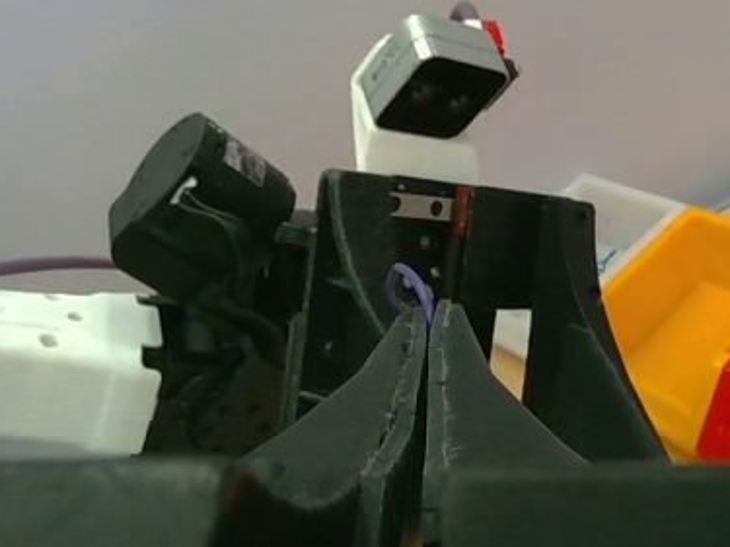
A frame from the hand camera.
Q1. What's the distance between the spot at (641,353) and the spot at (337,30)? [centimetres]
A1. Looks like 35.9cm.

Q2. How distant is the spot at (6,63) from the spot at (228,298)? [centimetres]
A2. My estimate is 31.9cm.

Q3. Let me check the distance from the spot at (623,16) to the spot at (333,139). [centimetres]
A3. They're about 27.8cm apart.

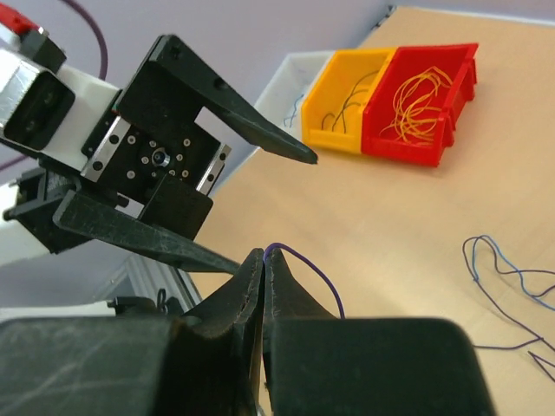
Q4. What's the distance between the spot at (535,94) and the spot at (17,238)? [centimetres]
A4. Looks like 65.2cm.

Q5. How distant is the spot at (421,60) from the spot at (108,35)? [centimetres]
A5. My estimate is 49.5cm.

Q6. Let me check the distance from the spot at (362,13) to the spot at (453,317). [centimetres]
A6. They're about 66.6cm apart.

